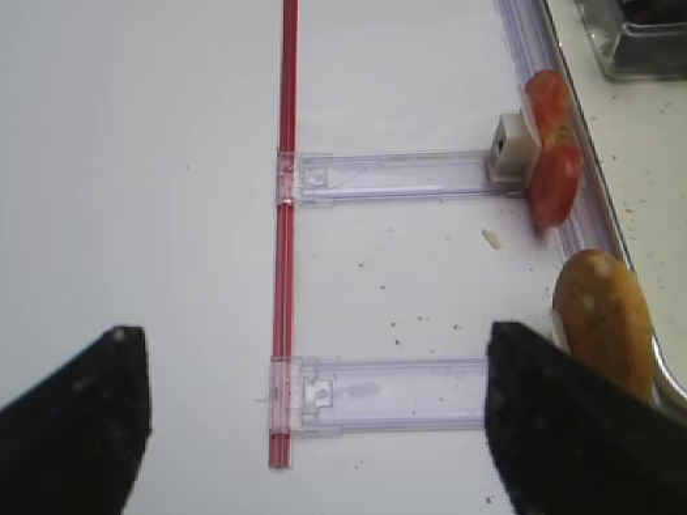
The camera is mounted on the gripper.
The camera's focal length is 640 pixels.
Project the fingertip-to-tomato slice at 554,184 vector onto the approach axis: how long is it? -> ~0.22 m.
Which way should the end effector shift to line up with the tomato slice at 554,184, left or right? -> Right.
